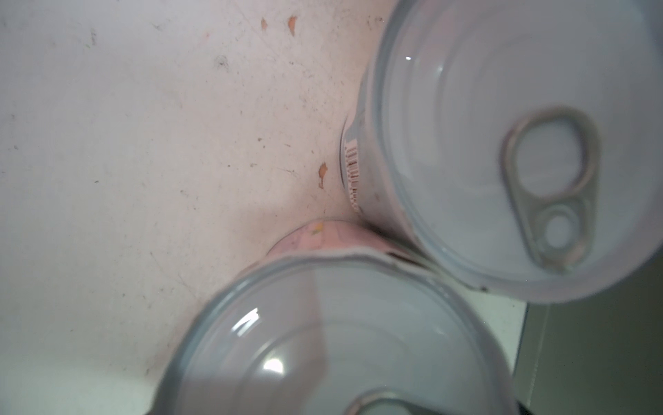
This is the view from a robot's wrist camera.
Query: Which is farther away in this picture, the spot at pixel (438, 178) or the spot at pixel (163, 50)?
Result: The spot at pixel (163, 50)
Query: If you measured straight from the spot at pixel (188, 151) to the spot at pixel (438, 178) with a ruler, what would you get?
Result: Approximately 10.3 cm
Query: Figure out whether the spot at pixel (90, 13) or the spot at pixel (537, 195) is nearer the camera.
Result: The spot at pixel (537, 195)
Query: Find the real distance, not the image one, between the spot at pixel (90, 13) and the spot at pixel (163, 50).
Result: Approximately 3.2 cm
